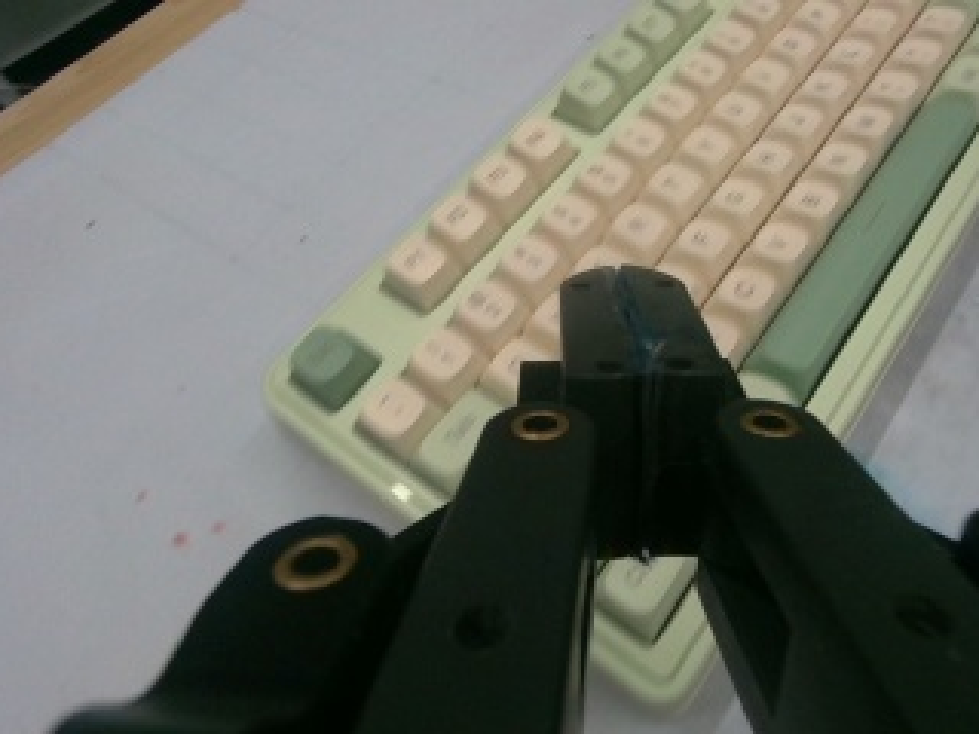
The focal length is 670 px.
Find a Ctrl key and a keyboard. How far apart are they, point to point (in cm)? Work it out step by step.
Ctrl key: pixel (331, 362), depth ≈ 17.8 cm
Keyboard: pixel (769, 145), depth ≈ 20.6 cm
Offset across the image ≈ 14.3 cm
Depth offset = 20.6 - 17.8 = 2.8 cm
Straight-line distance = sqrt(offset across the image^2 + depth offset^2) = sqrt(14.3^2 + 2.8^2) = 14.6 cm
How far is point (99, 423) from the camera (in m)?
0.23
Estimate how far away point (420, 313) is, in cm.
19.4
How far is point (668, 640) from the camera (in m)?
0.14
